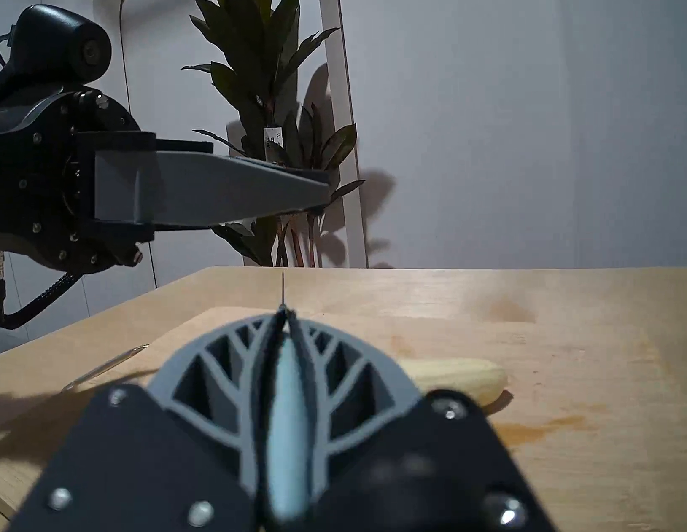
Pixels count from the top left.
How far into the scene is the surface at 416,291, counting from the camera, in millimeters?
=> I'd estimate 444mm.
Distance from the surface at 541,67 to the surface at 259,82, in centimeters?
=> Around 97.5cm.
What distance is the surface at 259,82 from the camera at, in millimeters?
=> Looks like 1313mm.
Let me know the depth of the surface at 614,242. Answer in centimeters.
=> The surface at 614,242 sits about 125.6cm away.
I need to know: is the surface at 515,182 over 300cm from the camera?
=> no
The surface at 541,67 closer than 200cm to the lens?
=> yes
